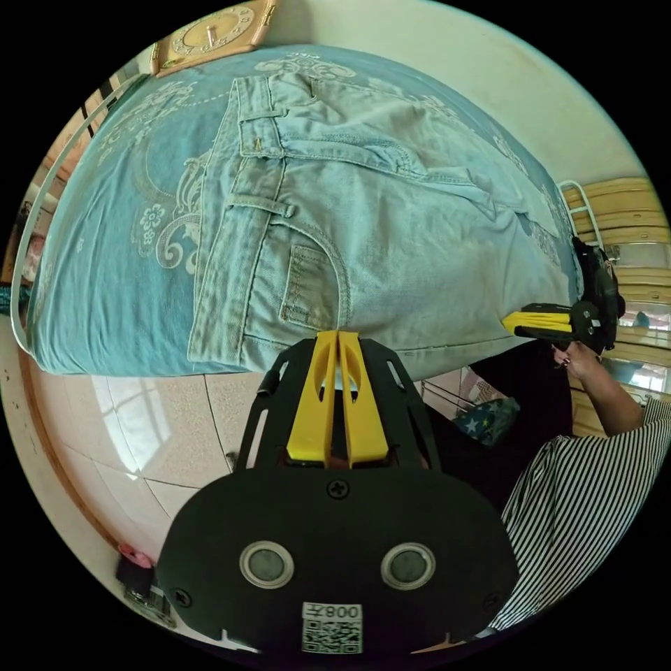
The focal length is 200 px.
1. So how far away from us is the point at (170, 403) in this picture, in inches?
about 25.2 in
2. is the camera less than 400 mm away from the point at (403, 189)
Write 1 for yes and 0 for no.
1
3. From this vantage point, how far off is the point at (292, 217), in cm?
about 17.8 cm
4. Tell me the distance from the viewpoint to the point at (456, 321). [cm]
about 24.5 cm
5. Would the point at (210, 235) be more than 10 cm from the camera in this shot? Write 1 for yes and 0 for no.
1
